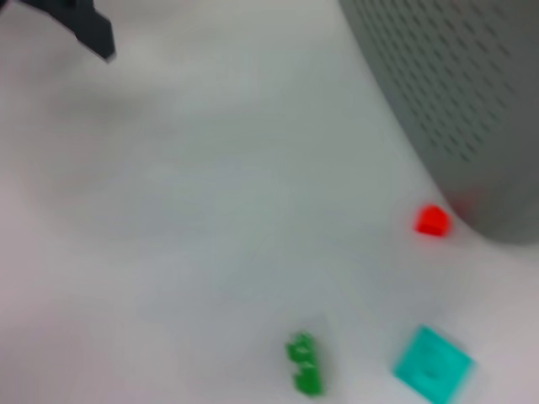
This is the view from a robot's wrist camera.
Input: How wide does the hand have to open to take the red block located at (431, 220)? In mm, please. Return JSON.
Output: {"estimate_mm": 21}
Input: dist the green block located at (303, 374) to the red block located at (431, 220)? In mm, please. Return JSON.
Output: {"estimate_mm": 118}
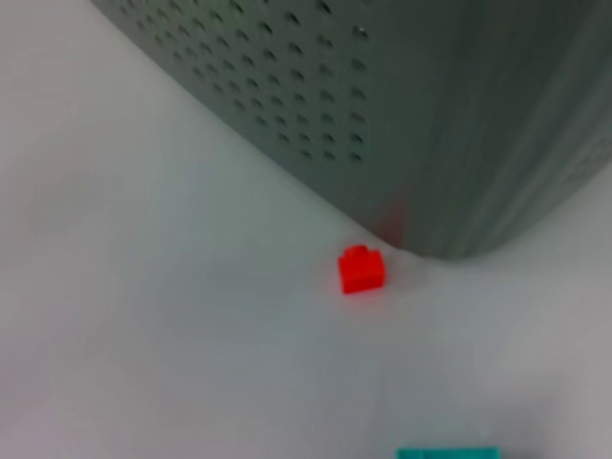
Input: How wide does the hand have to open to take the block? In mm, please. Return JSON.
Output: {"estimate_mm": 16}
